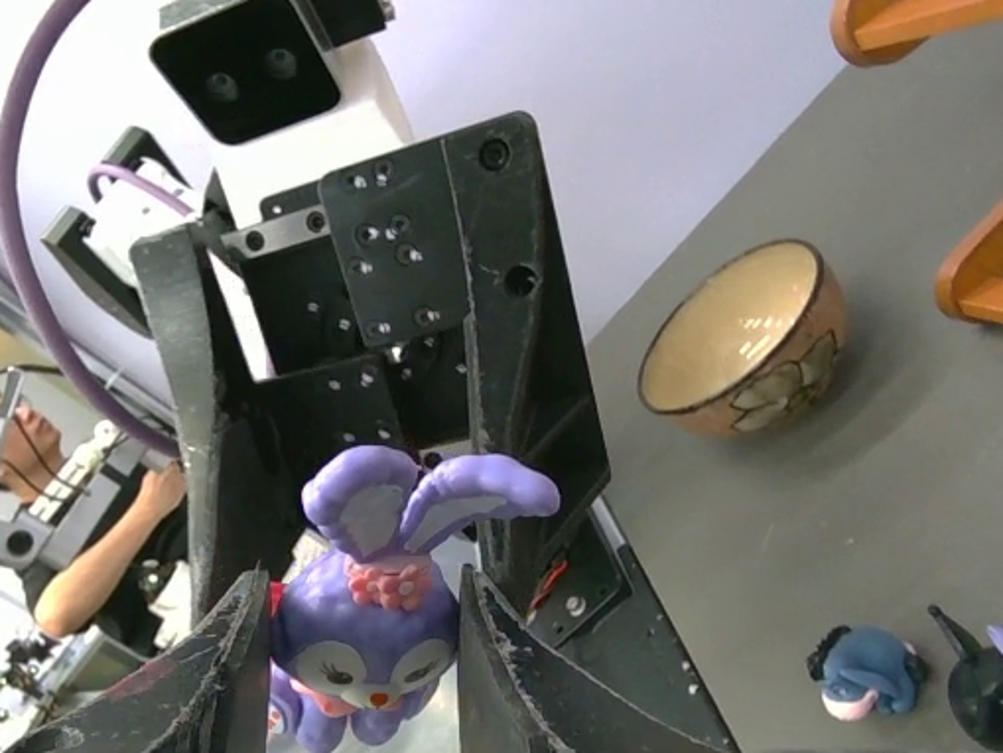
Not the length, the width: how wide is the blue toy located at [868, 671], in mm?
Answer:
About 46 mm
Could you estimate how far the blue toy located at [868, 671] is from the camera, in mm?
Answer:
About 307 mm
Looking at this photo, what's the depth of the purple bunny located at [367, 616], in mm?
Answer:
About 131 mm
